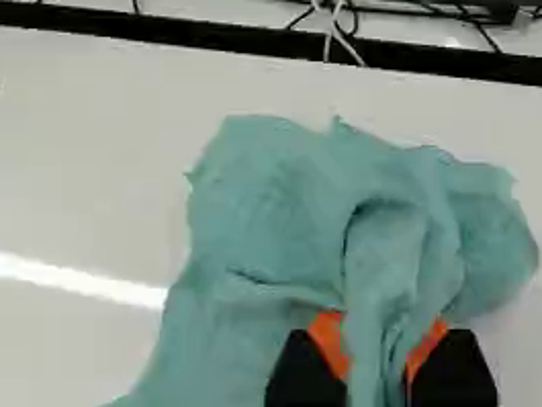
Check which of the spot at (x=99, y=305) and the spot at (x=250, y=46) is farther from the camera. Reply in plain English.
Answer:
Depth comparison of the spot at (x=99, y=305) and the spot at (x=250, y=46): the farther is the spot at (x=250, y=46).
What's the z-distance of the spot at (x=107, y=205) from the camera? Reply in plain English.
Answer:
Along the camera's viewing axis, the spot at (x=107, y=205) is 31 centimeters out.
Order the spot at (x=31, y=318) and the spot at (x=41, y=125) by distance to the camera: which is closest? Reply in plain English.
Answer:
The nearer to the camera, of the spot at (x=31, y=318) and the spot at (x=41, y=125), is the spot at (x=31, y=318).
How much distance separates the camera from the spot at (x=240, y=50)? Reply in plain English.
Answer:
The spot at (x=240, y=50) sits 41 centimeters from the camera.
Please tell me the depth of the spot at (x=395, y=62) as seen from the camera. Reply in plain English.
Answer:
The spot at (x=395, y=62) is at a depth of 37 centimeters.
